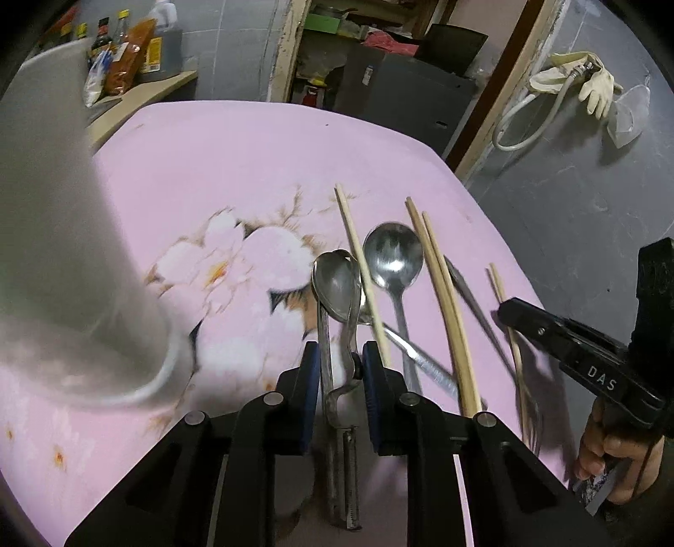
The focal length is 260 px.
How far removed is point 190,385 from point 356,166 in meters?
0.235

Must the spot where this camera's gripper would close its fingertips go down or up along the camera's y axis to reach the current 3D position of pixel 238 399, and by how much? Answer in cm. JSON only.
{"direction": "down", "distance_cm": 1.8}

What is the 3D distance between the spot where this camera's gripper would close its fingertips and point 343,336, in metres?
0.011

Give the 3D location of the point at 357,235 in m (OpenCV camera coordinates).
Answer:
(0.014, -0.035, 0.186)

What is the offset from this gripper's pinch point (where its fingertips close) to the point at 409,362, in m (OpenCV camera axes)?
(0.042, 0.011, 0.011)

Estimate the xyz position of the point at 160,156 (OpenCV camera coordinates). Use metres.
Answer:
(-0.172, -0.123, 0.182)

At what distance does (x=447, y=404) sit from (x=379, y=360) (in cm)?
6.8

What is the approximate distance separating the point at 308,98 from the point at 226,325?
5.527 ft

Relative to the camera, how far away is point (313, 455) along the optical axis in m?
0.098

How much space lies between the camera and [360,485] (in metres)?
0.095

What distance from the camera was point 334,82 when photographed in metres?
1.239

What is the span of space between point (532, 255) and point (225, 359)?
909mm

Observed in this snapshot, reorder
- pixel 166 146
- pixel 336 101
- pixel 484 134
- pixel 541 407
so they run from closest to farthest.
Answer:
1. pixel 541 407
2. pixel 166 146
3. pixel 484 134
4. pixel 336 101

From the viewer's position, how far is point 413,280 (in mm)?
174

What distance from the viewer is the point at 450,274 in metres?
0.189

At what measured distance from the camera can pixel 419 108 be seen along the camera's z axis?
919 millimetres

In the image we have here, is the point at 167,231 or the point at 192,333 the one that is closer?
the point at 192,333

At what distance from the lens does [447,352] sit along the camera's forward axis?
5.94 inches

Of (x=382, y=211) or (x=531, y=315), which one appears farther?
(x=382, y=211)

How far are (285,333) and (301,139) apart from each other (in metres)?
0.214

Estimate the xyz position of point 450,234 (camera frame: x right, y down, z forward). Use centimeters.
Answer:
(10.4, -4.5, 22.0)

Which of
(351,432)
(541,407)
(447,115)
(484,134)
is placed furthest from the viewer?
(447,115)

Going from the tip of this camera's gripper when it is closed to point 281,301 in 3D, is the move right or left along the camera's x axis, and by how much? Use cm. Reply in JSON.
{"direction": "left", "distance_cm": 3.1}

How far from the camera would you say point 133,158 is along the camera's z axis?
0.572 feet

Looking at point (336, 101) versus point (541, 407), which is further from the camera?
point (336, 101)

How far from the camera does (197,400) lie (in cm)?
9.8

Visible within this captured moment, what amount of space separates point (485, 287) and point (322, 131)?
245mm
